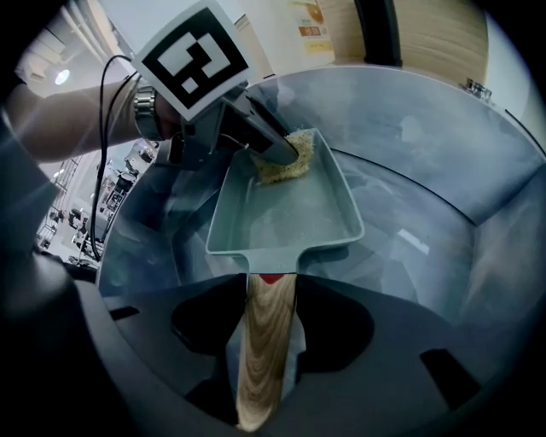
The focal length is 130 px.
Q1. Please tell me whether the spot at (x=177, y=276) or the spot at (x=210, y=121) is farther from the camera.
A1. spot at (x=177, y=276)

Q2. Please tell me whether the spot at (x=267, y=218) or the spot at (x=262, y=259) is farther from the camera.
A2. spot at (x=267, y=218)

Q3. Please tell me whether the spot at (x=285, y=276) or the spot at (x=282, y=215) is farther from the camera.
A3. spot at (x=282, y=215)

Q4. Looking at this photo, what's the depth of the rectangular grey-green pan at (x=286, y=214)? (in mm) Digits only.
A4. 166

